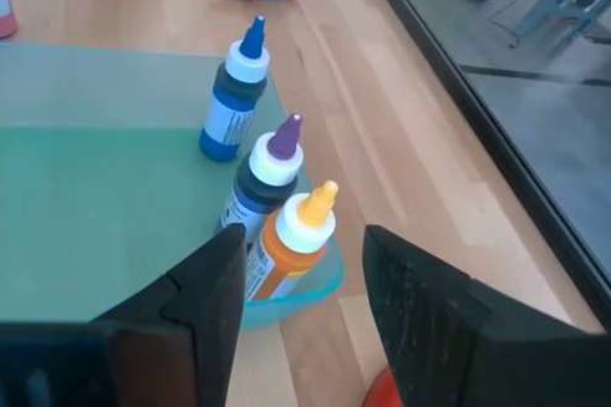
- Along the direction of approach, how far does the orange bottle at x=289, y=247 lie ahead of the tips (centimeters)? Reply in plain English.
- In the gripper's forward direction, the gap from the tips to the orange bottle at x=289, y=247 measures 8.2 centimeters.
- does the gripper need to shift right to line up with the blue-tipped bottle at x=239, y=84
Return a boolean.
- False
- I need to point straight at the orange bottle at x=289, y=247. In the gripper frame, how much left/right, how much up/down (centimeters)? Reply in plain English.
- The sideways and vertical offset from the gripper's axis to the orange bottle at x=289, y=247 is 0.1 centimeters right and 4.5 centimeters down.
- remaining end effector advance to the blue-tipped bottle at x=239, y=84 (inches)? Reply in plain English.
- Along the tool axis, the blue-tipped bottle at x=239, y=84 sits beyond the tool tip by 7.0 inches.
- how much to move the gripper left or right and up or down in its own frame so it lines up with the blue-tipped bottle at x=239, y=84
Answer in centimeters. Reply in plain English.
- To line the gripper up with the blue-tipped bottle at x=239, y=84 in its own frame, it should move 2.8 centimeters left and 2.2 centimeters up.
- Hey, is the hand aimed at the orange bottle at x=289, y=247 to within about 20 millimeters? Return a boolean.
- False
